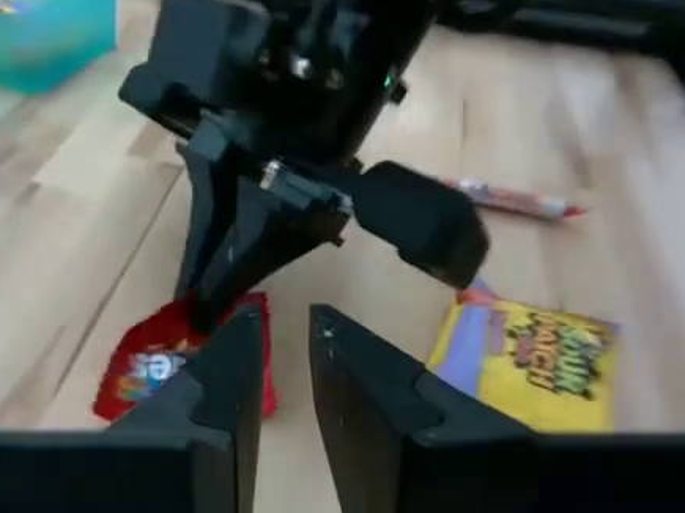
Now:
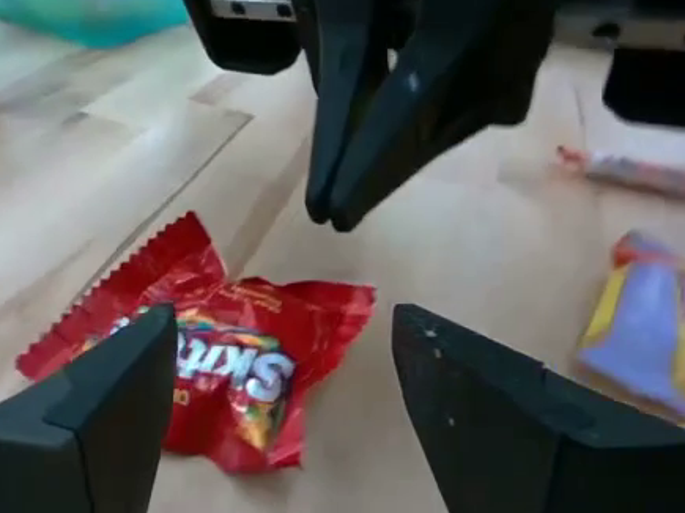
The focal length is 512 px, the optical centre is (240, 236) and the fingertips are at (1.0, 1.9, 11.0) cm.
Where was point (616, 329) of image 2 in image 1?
[445, 363]
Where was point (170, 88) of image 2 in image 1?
[108, 141]
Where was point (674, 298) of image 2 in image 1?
[486, 333]
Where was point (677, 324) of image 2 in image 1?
[484, 356]
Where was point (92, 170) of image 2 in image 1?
[52, 252]
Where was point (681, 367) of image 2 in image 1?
[480, 390]
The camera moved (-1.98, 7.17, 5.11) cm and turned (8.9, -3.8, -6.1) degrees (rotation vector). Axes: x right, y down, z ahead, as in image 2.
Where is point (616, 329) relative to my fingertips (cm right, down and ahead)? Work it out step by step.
Match in image 1: (445, 363)
Lens distortion: small
Without the rotation = (445, 363) rotated by (-8.9, 3.8, 6.1) degrees = (478, 482)
Disparity in y = 482 - 329 = 153 px
Pixels from centre = 482 - 236 = 246 px
Depth = (focal length * move down - pixels from centre * move ahead) / disparity = (512 * 7.17 - 246 * 5.11) / 153 = (3671.04 - 1257.06) / 153 = 2413.98 / 153 = 15.8 cm
Right of the camera ≈ 11.8 cm
Down from the camera ≈ 2.9 cm
From the fingertips = (right, down, depth) - fingertips = (11.8, 2.9, 15.8) - (1.0, 1.9, 11.0) = (10.8, 1.0, 4.8) cm
Would the fingertips close on that exact spot? no
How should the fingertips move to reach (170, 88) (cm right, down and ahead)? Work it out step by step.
Match in image 1: (108, 141)
Lens distortion: small
Without the rotation = (108, 141) rotated by (-8.9, 3.8, 6.1) degrees = (152, 211)
Disparity in y = 211 - 88 = 123 px
Pixels from centre = 211 - 236 = -25 px
Depth = (focal length * move down - pixels from centre * move ahead) / disparity = (512 * 7.17 - (-25) * 5.11) / 123 = (3671.04 - (-127.75)) / 123 = 3798.79 / 123 = 30.9 cm
Right of the camera = (x - centre x) * depth / focal length = (170 - 240) * 30.9 / 512 = -4.2 cm
Down from the camera = (y - centre y) * depth / focal length = (88 - 236) * 30.9 / 512 = -8.9 cm
From the fingertips = (right, down, depth) - fingertips = (-4.2, -8.9, 30.9) - (1.0, 1.9, 11.0) = (-5.2, -10.8, 19.9) cm
Would the fingertips close on that exact spot? no
